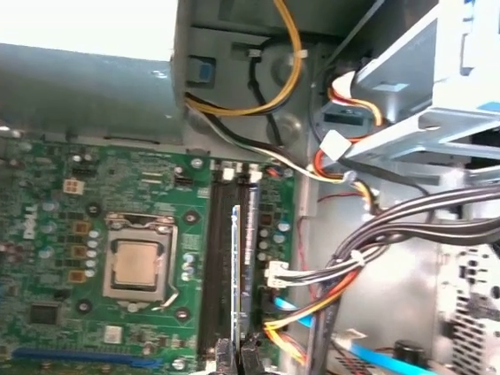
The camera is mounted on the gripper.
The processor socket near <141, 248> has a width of 2.0 inches.
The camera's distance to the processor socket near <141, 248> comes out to 10.5 inches.
